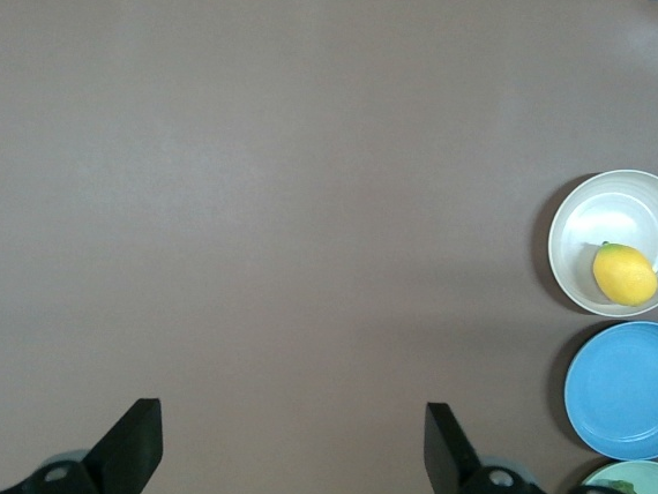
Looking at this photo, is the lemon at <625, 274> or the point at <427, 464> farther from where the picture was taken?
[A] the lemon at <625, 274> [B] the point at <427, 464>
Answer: A
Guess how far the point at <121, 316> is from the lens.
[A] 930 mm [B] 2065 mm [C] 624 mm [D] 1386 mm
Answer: C
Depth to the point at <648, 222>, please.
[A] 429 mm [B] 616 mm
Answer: B
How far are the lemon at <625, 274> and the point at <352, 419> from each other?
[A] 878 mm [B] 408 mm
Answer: B
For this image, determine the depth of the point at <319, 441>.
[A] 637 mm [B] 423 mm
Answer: A
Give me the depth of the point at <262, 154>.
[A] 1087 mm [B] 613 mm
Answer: B
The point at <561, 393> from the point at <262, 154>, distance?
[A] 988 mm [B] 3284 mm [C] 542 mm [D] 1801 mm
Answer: C
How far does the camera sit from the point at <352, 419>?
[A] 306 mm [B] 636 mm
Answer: B
